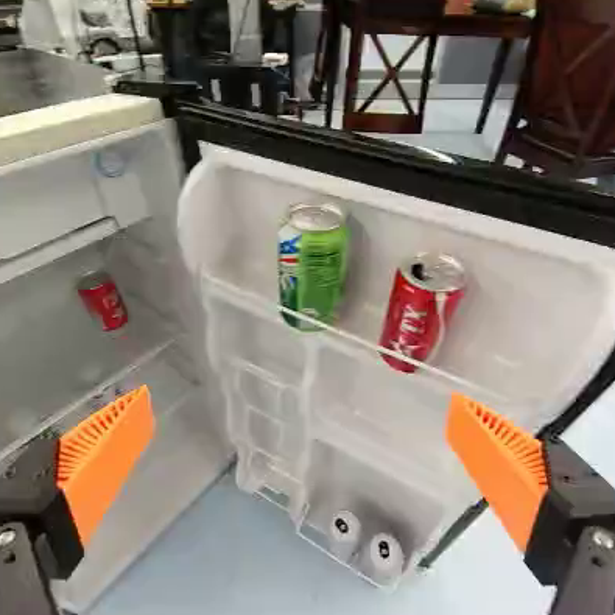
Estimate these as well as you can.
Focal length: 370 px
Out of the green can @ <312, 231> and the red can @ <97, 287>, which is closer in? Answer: green can
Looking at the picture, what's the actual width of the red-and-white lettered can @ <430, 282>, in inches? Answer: 2.0
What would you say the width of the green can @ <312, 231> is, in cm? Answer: 6.0
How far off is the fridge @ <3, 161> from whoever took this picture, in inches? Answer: 11.8
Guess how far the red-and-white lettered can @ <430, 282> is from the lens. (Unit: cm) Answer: 28.7
